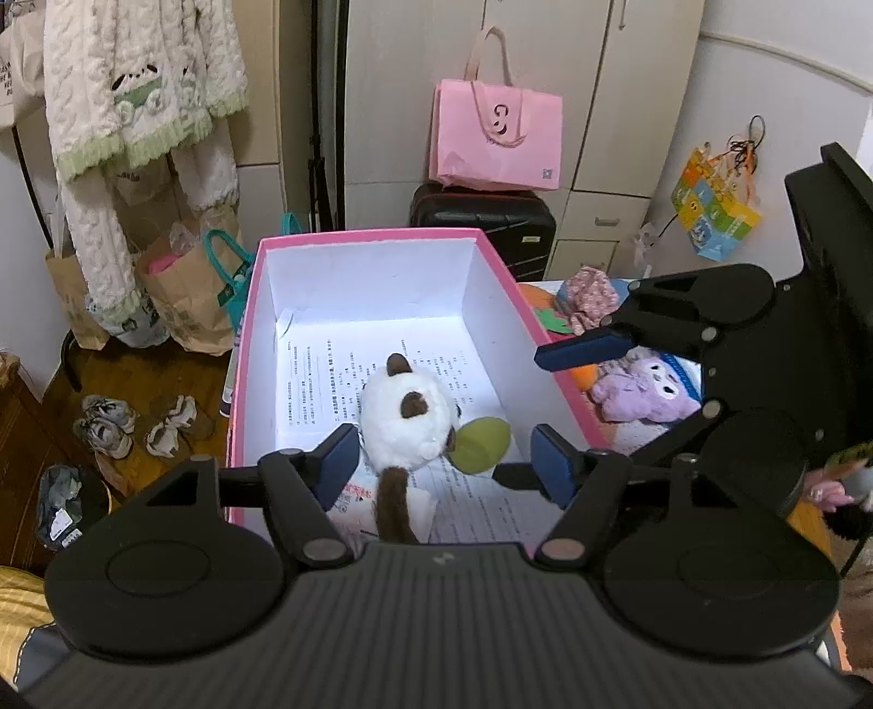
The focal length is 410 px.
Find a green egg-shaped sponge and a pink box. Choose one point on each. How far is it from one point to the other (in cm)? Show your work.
Green egg-shaped sponge: pixel (482, 439), depth ≈ 30.5 cm
Pink box: pixel (523, 311), depth ≈ 30.7 cm
Difference in the image plane ≈ 10.3 cm
Depth difference = 30.7 - 30.5 = 0.2 cm
Total distance = √(difference in the image plane² + depth difference²) = √(10.3² + 0.2²) = 10.3 cm
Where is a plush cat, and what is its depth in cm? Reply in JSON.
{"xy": [406, 419], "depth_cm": 26.9}
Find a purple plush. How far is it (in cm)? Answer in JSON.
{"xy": [643, 390], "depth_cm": 35.6}
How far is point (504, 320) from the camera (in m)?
0.342
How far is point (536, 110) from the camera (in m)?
0.884
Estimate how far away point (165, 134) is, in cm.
58.4
